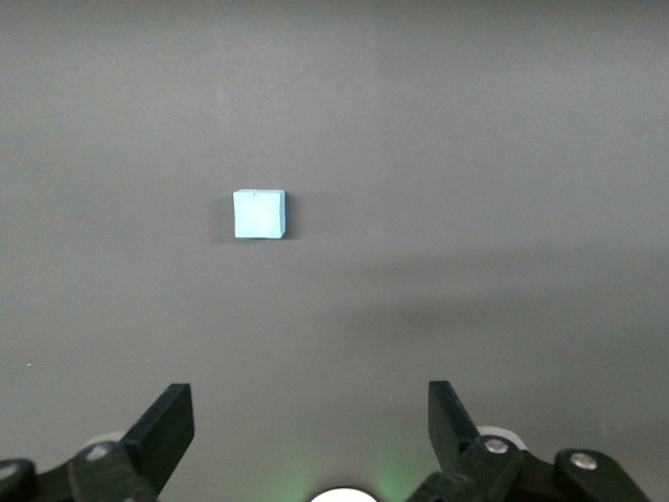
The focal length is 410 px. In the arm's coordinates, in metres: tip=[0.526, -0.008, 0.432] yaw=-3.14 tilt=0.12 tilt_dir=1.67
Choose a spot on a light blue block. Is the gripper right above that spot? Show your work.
Light blue block: at (258, 208)
Spot straight below the gripper: (327, 237)
Gap right in the image ≈ -0.087 m
Gap up in the image ≈ 0.049 m
Image right, in the arm's axes = (cos(yaw), sin(yaw)) = (cos(-3.14), sin(-3.14)) = (-1.000, -0.002)
Image up, in the arm's axes = (-sin(yaw), cos(yaw)) = (0.002, -1.000)
Move = gap right × image right + gap up × image up = -0.087 × (-1.000, -0.002) + 0.049 × (0.002, -1.000) = (0.087, -0.049) m
Target = tip + move = (0.526, -0.008) + (0.087, -0.049) = (0.613, -0.057) m
Length of the move = √(0.087² + (-0.049)²) = 0.100 m
Lined up (within 0.02 m)? 0.100 ≥ 0.02, so no
